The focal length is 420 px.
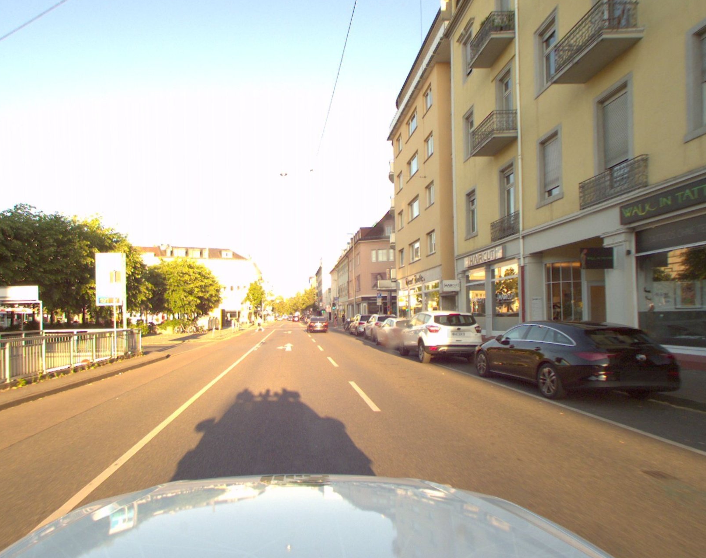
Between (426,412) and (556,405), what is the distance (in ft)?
7.60

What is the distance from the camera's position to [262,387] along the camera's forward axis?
343 inches

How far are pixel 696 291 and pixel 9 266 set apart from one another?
2594cm

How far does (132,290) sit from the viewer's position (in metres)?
28.2

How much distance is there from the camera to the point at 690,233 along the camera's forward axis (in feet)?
37.6

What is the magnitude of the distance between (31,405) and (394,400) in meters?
6.62

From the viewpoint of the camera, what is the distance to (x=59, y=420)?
5809 millimetres

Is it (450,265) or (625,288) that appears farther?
(450,265)

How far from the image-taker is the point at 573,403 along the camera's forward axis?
775 centimetres

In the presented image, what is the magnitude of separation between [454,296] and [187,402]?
2187 centimetres

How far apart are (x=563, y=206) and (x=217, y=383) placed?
1277 centimetres

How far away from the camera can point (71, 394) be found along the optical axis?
7.96 metres

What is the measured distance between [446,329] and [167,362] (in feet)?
31.8

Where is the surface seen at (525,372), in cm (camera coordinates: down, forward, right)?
(211, 999, 374)

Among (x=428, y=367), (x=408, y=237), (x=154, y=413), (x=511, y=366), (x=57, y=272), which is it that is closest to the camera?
(x=154, y=413)

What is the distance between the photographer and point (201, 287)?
4039 centimetres

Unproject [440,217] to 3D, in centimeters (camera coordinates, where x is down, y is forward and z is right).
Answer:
(-358, 2743, 507)

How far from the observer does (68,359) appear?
1049cm

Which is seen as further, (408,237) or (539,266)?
(408,237)

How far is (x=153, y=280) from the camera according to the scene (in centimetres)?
3530

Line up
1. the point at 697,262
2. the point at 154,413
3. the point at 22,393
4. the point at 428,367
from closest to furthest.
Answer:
the point at 154,413 < the point at 22,393 < the point at 428,367 < the point at 697,262

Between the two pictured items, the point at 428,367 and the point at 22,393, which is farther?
the point at 428,367

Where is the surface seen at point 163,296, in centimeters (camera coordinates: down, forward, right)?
(154, 3564, -1702)
